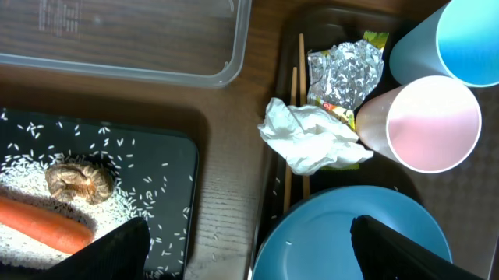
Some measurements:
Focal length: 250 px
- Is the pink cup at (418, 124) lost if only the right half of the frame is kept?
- no
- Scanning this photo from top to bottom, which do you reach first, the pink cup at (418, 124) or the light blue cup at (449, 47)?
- the light blue cup
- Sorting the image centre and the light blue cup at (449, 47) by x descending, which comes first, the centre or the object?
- the object
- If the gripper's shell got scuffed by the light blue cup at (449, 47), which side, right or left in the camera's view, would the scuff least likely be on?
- left
